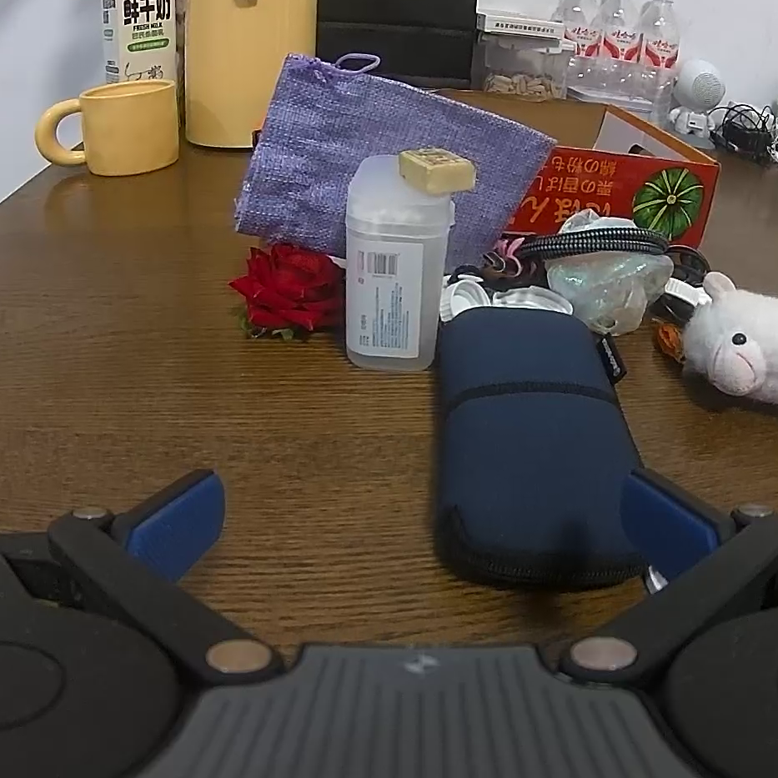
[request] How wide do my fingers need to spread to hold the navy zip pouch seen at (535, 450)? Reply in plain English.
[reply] Maybe 0.069 m.
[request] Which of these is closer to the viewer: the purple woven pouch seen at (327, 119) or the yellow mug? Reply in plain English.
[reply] The purple woven pouch, it seems.
